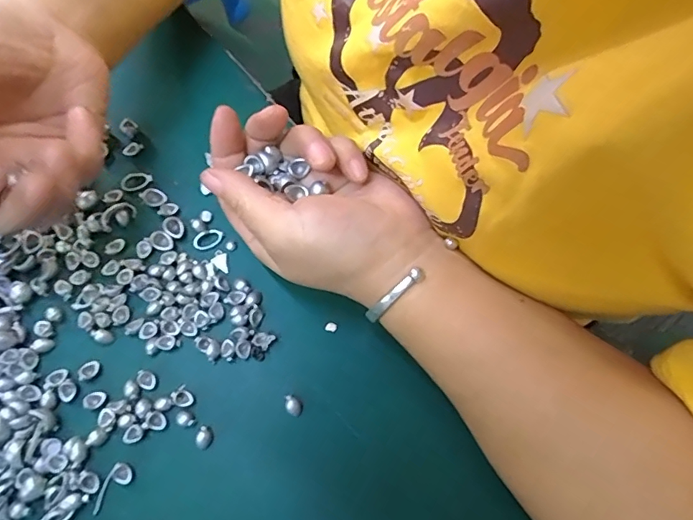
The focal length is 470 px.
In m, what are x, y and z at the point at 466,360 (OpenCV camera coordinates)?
(0.052, 0.043, 0.202)

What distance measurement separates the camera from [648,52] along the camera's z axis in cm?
12.6

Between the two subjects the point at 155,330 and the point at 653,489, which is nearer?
the point at 653,489

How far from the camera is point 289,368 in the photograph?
244 mm

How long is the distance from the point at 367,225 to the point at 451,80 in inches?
2.77

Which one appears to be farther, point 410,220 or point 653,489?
point 410,220

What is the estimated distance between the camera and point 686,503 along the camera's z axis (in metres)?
0.17

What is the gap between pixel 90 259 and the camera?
257 mm

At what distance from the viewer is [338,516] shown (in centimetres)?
21.7

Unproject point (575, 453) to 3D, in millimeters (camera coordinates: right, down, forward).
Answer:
(91, 77, 186)

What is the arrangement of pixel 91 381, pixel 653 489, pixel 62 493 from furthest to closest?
pixel 91 381 → pixel 62 493 → pixel 653 489

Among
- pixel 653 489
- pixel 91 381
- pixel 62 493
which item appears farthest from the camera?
pixel 91 381

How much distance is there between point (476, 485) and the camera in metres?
0.21

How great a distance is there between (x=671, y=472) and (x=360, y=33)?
0.22 meters

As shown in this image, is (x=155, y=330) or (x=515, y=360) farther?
(x=155, y=330)

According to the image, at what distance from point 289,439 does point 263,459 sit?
0.050 feet

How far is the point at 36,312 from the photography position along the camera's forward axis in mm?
244

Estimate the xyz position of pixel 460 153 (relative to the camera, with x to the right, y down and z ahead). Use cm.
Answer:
(4.7, -4.4, 19.3)

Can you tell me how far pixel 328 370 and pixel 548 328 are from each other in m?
0.11

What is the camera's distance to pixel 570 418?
0.623 feet

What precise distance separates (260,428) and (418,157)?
0.15 meters

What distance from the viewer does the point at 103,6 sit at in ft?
0.79

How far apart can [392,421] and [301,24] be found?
0.21 metres
